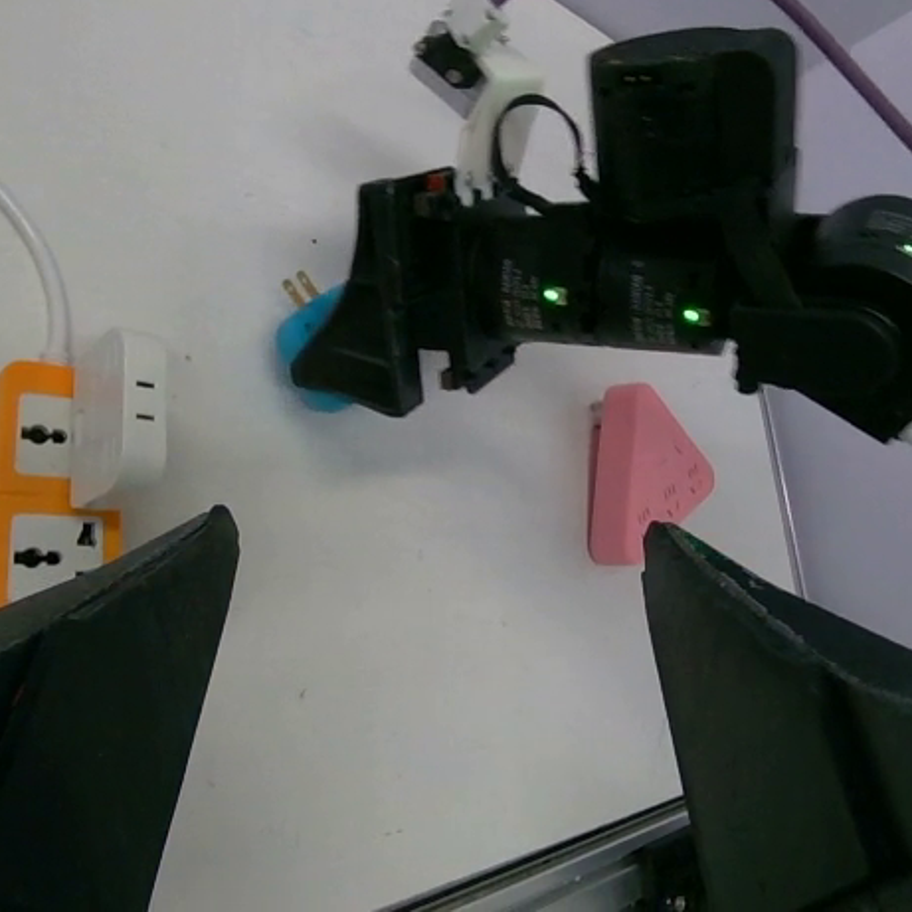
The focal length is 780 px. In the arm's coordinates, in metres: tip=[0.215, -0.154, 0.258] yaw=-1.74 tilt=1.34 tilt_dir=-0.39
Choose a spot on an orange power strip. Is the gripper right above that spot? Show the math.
Orange power strip: pixel (32, 541)
Spot straight below the gripper: (52, 637)
Offset right in the image ≈ -0.022 m
Offset up in the image ≈ 0.033 m
Image right, in the arm's axes = (cos(yaw), sin(yaw)) = (cos(-1.74), sin(-1.74)) = (-0.168, -0.986)
Image up, in the arm's axes = (-sin(yaw), cos(yaw)) = (0.986, -0.168)
Move = offset right × image right + offset up × image up = -0.022 × (-0.168, -0.986) + 0.033 × (0.986, -0.168) = (0.036, 0.016) m
Target = tip + move = (0.215, -0.154) + (0.036, 0.016) = (0.251, -0.138) m
Distance to move = √(0.036² + 0.016²) = 0.039 m
Lined up (within 0.02 m)? 0.039 ≥ 0.02, so no
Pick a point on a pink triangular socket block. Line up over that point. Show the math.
Pink triangular socket block: pixel (649, 471)
Spot straight below the gripper: (52, 637)
Offset right in the image ≈ 0.363 m
Offset up in the image ≈ 0.147 m
Image right, in the arm's axes = (cos(yaw), sin(yaw)) = (cos(-1.74), sin(-1.74)) = (-0.168, -0.986)
Image up, in the arm's axes = (-sin(yaw), cos(yaw)) = (0.986, -0.168)
Move = offset right × image right + offset up × image up = 0.363 × (-0.168, -0.986) + 0.147 × (0.986, -0.168) = (0.084, -0.383) m
Target = tip + move = (0.215, -0.154) + (0.084, -0.383) = (0.299, -0.537) m
Distance to move = √(0.084² + (-0.383)²) = 0.392 m
Lined up already (within 0.02 m)? 0.392 ≥ 0.02, so no
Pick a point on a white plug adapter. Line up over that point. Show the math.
White plug adapter: pixel (121, 372)
Spot straight below the gripper: (52, 637)
Offset right in the image ≈ -0.017 m (as if seen from straight overhead; perspective puts the point's pixel right of the landing spot)
Offset up in the image ≈ 0.086 m
Image right, in the arm's axes = (cos(yaw), sin(yaw)) = (cos(-1.74), sin(-1.74)) = (-0.168, -0.986)
Image up, in the arm's axes = (-sin(yaw), cos(yaw)) = (0.986, -0.168)
Move = offset right × image right + offset up × image up = -0.017 × (-0.168, -0.986) + 0.086 × (0.986, -0.168) = (0.088, 0.002) m
Target = tip + move = (0.215, -0.154) + (0.088, 0.002) = (0.303, -0.152) m
Distance to move = √(0.088² + 0.002²) = 0.088 m
Lined up already (within 0.02 m)? 0.088 ≥ 0.02, so no
